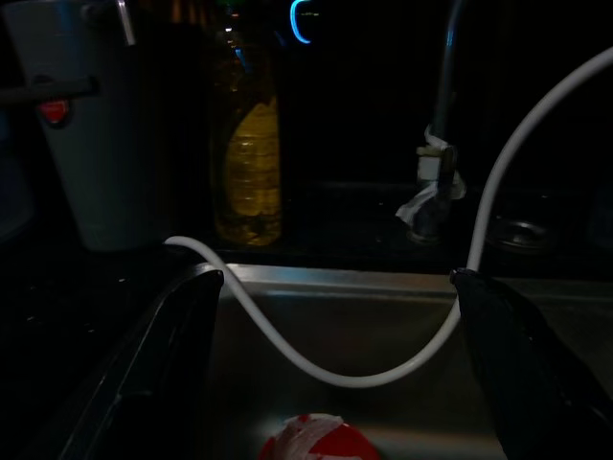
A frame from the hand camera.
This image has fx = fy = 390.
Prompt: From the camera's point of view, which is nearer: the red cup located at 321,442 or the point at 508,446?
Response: the point at 508,446

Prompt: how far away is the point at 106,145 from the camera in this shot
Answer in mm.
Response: 368 millimetres

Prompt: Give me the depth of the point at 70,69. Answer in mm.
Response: 337 millimetres

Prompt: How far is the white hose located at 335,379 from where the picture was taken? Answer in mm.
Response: 383 millimetres

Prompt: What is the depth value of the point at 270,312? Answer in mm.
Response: 409 millimetres

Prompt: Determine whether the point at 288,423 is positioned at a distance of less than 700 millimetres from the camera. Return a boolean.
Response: true

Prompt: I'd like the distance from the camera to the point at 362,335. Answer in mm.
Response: 410 millimetres

